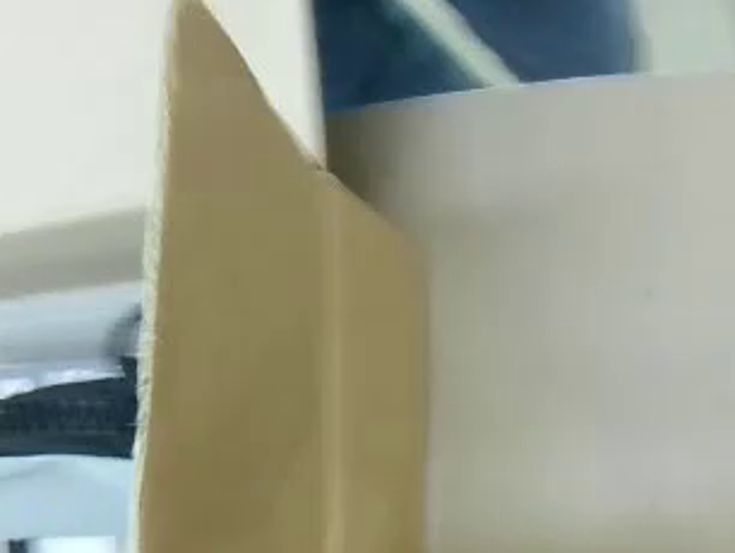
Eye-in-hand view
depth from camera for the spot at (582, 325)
13.9 inches
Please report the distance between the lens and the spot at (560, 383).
13.8 inches
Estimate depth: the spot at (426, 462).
14.2 inches
